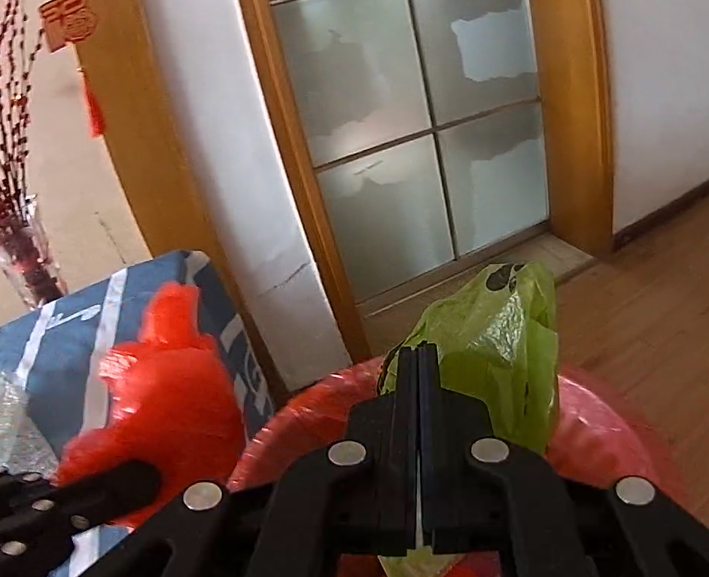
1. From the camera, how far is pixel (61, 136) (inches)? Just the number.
31.8
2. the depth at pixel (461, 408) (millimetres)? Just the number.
97
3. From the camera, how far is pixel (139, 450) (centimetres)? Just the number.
14.9
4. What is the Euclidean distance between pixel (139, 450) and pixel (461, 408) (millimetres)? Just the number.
118
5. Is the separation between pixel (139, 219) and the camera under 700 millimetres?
No
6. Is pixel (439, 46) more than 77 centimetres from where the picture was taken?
Yes
